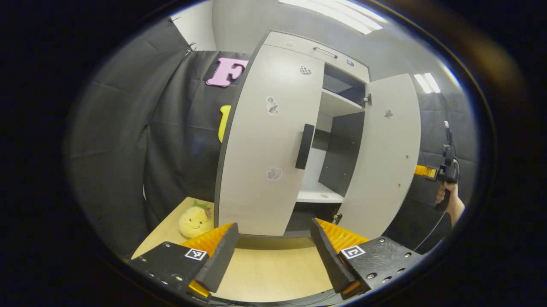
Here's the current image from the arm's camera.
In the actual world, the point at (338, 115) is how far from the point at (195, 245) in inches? about 29.9 inches
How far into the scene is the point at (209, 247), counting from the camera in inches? about 3.3 inches
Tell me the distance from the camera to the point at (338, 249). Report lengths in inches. about 3.1 inches
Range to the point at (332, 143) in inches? about 26.5 inches
